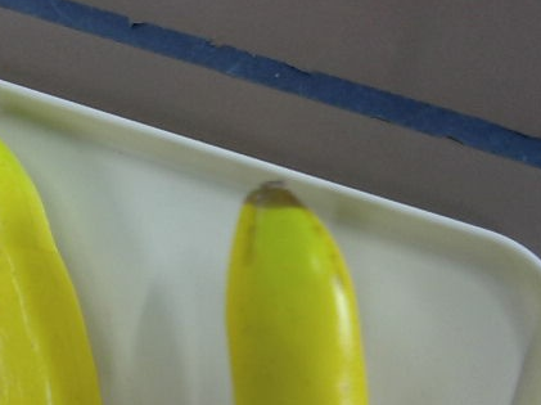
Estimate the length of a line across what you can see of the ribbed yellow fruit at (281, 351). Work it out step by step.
Actual size ~ 3.6 cm
Edge pixels: (230, 353), (361, 350)
Size in pixels = sqrt((361 - 230)**2 + (353 - 350)**2) = 131 px
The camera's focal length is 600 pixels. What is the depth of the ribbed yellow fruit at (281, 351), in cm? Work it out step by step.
Distance from the camera = focal length * actual size / size in pixels = 600 * 3.6 / 131 = 16.5 cm
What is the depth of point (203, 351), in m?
0.20
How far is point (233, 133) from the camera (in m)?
0.21
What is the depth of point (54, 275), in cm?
19.2
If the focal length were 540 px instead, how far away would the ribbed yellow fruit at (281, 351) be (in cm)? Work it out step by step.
Distance from the camera = focal length * actual size / size in pixels = 540 * 3.6 / 131 = 14.8 cm
